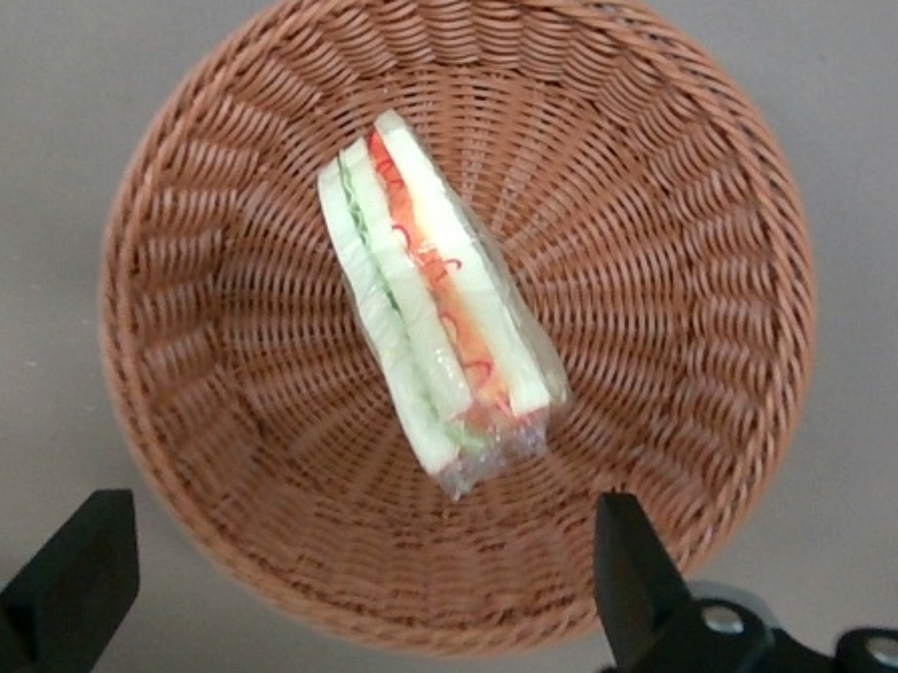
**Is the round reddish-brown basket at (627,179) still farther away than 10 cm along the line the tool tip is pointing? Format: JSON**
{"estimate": true}

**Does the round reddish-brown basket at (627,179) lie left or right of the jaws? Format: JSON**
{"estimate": "right"}

